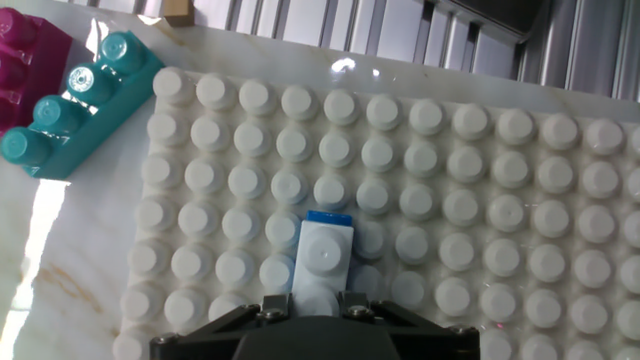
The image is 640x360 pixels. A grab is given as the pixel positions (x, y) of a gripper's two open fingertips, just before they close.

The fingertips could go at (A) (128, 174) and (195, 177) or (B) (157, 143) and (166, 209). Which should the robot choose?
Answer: A

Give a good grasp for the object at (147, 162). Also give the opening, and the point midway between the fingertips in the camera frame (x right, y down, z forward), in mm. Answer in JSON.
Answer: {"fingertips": [[130, 170], [194, 169]], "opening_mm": 47, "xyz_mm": [-118, -4, 332]}

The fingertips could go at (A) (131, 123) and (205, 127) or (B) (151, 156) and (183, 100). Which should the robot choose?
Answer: A

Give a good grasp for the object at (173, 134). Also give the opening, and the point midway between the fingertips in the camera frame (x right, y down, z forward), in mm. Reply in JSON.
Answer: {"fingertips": [[140, 130], [195, 125]], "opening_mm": 40, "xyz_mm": [-114, -36, 335]}

